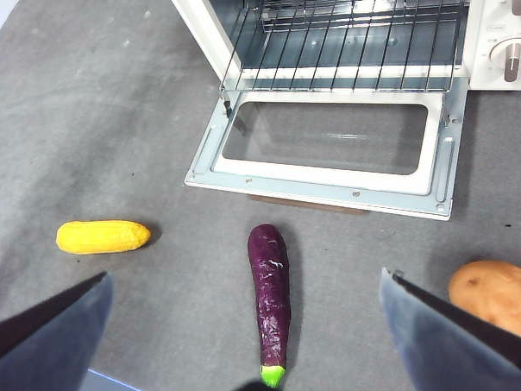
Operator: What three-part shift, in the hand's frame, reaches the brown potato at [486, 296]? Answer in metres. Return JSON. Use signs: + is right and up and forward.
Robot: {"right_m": 0.183, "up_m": -0.103, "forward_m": 0.142}
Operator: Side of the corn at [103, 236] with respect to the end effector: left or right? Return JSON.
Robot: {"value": "left"}
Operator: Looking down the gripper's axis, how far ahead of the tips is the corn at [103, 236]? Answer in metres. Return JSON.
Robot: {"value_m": 0.320}
